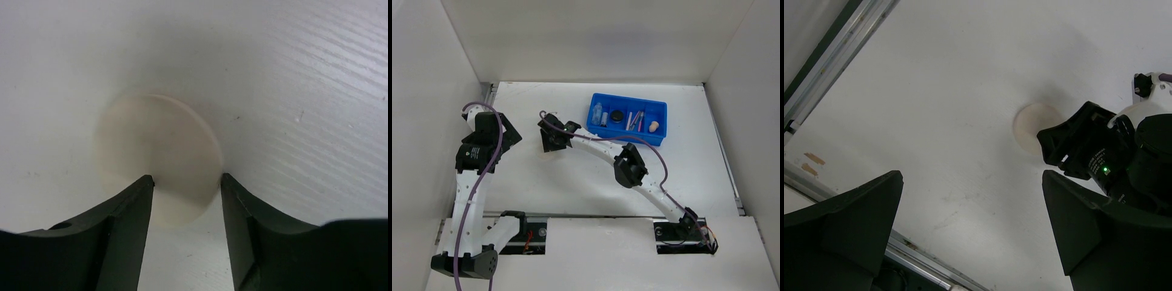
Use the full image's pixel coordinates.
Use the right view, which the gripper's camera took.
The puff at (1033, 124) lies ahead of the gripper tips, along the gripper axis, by 8 inches.
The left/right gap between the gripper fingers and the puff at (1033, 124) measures 4 inches to the right.
